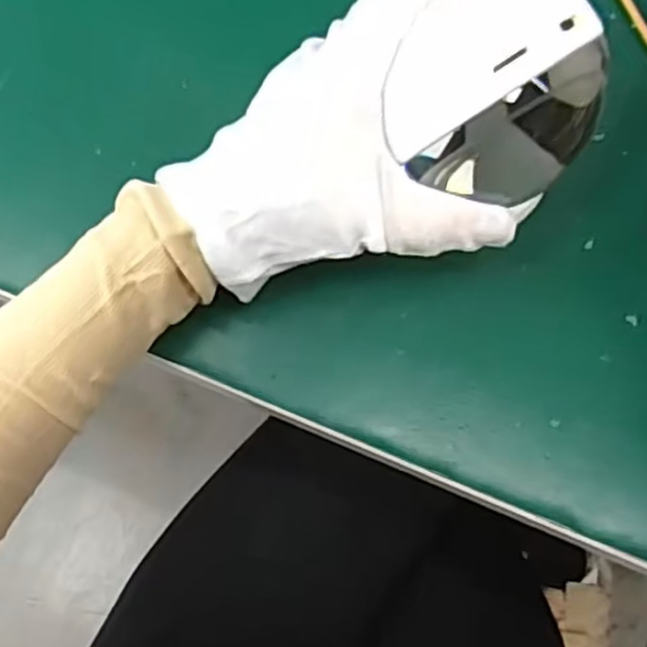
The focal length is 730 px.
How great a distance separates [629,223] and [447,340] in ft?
0.279

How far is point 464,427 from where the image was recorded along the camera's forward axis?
0.993ft

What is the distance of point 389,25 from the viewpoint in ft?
0.904

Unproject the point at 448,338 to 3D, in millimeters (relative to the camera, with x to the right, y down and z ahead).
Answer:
(49, 9, 314)

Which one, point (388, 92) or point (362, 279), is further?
point (362, 279)

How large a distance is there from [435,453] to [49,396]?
0.153 metres

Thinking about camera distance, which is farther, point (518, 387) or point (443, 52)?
point (518, 387)

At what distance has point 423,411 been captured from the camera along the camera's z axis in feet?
1.004

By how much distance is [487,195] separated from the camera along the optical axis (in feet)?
0.939

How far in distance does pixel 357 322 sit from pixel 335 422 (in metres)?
0.043

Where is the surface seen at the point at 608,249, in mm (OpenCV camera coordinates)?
(110, -26, 326)

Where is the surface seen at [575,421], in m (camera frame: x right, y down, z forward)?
(0.097, 0.041, 0.306)

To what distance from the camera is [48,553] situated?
1.007 meters

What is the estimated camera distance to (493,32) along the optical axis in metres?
0.262

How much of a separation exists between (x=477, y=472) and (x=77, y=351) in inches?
6.38

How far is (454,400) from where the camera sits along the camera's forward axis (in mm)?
306

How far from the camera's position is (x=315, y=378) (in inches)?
12.15

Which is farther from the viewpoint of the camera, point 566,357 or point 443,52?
point 566,357

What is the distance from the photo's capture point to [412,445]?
11.87 inches

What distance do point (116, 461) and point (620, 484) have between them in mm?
877

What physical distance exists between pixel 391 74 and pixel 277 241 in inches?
2.62
